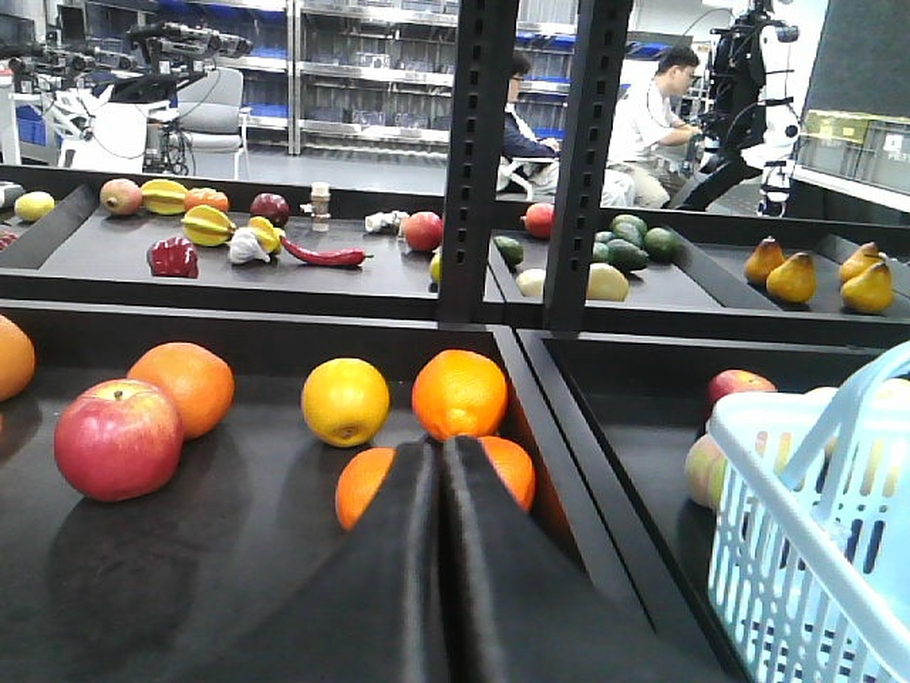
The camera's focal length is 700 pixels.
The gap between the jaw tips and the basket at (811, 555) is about 0.302 metres.
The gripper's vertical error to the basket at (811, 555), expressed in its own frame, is 0.165 metres down.
